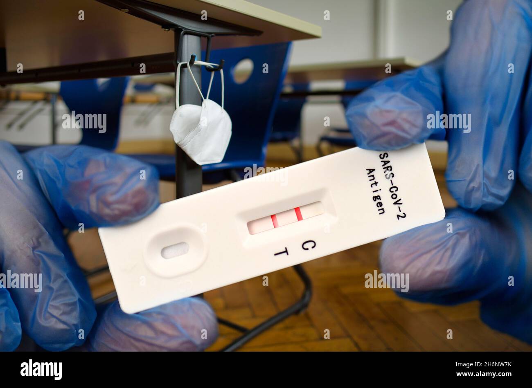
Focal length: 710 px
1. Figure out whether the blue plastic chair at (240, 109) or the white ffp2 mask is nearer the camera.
The white ffp2 mask is closer.
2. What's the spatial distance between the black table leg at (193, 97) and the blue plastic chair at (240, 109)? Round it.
61cm
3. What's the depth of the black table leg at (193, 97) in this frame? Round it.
Roughly 121cm from the viewpoint.
